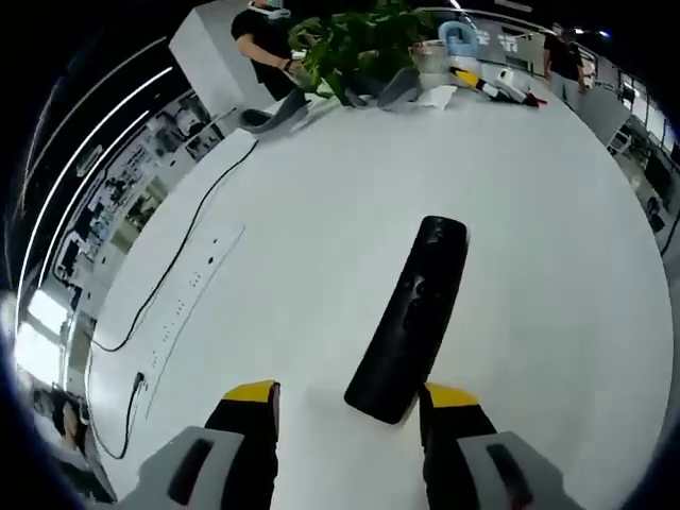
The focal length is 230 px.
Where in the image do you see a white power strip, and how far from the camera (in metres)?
(191, 303), 0.216 metres

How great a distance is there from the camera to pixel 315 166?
11.18 inches

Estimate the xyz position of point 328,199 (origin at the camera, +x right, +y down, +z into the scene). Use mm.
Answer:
(-24, -78, 233)

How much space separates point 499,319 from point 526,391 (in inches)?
2.10

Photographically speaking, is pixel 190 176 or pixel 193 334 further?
pixel 190 176

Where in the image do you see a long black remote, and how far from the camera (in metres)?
[410, 320], 0.131 metres

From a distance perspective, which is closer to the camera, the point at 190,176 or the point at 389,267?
the point at 389,267

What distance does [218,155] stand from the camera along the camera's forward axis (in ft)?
1.768

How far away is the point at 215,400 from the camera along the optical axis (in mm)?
145

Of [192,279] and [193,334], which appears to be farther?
[192,279]

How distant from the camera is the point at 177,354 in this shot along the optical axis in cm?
18.3

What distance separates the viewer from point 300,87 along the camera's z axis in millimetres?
362

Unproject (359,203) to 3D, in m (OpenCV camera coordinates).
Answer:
(0.009, -0.067, 0.216)

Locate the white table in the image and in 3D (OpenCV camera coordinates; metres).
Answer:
(298, 244), at (-0.050, -0.025, 0.209)

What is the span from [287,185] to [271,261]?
0.127 metres

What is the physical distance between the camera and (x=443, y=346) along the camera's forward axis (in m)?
0.126

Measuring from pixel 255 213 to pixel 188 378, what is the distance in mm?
214

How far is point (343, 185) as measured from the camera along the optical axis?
0.240 m

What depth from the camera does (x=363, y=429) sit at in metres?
0.112

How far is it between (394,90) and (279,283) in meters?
0.385
